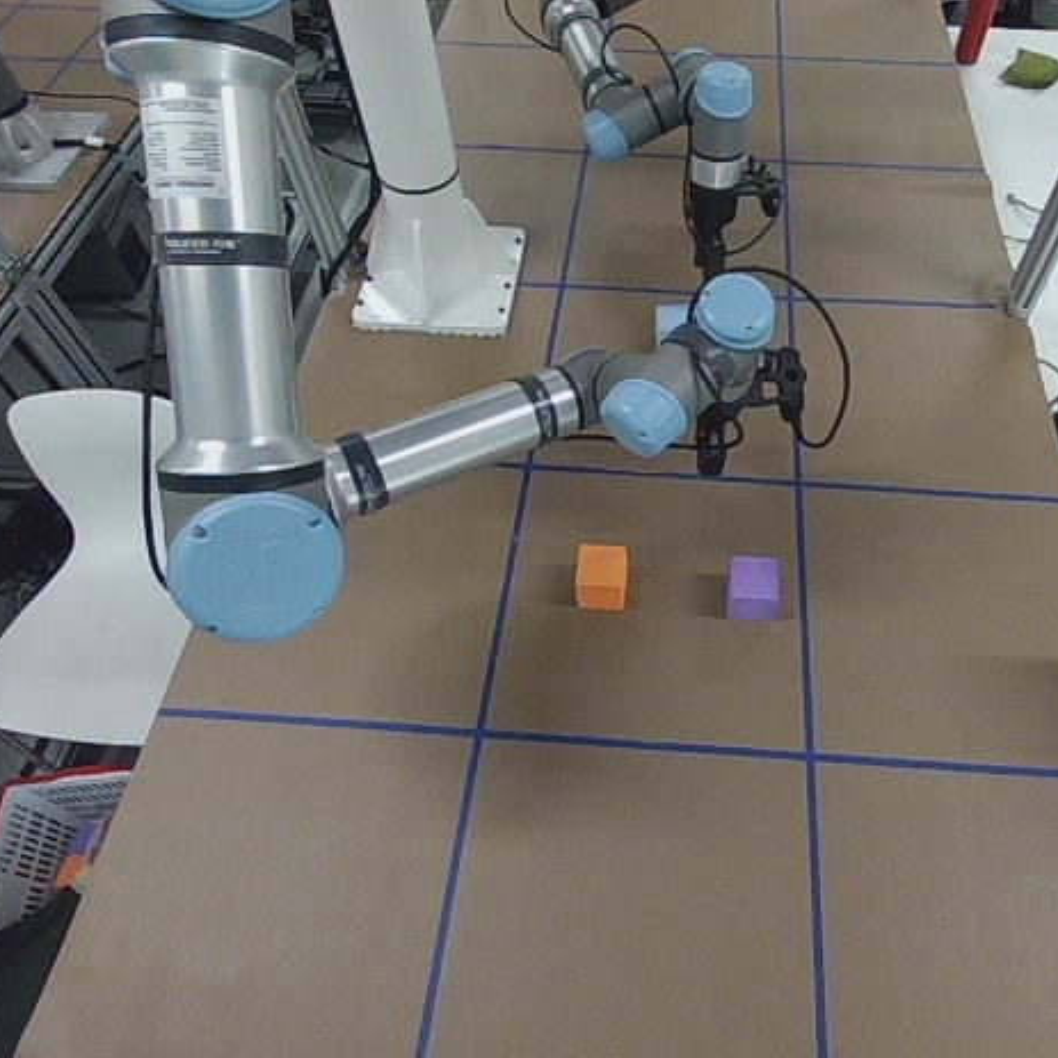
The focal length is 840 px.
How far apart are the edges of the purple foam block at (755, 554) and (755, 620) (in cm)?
8.6
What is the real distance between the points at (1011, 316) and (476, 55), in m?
1.320
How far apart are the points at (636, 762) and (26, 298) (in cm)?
142.0
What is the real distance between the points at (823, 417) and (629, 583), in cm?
42.4
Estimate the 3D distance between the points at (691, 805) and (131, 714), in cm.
102.7
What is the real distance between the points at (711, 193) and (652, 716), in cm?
73.6
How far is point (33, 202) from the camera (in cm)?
164.4
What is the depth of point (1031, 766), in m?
0.998
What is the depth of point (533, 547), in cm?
117.1
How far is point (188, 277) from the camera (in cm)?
57.3
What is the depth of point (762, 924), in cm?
90.1
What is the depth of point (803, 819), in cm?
96.2
